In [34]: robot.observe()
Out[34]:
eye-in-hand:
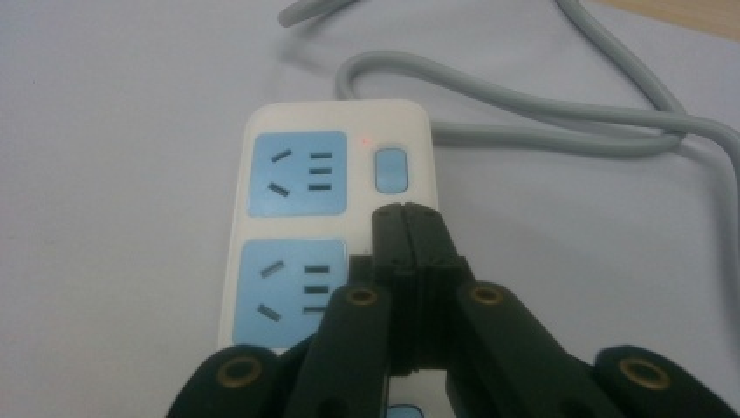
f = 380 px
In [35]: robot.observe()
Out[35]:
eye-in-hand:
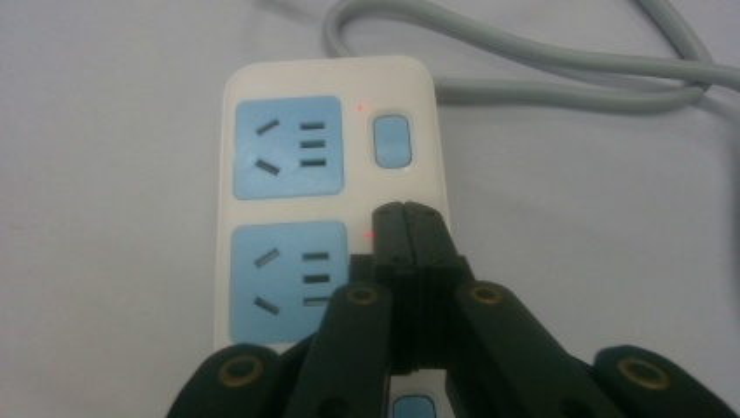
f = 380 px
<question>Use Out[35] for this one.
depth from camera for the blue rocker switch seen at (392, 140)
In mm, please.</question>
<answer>Around 121 mm.</answer>
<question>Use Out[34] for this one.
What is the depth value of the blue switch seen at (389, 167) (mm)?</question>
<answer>135 mm from the camera.</answer>
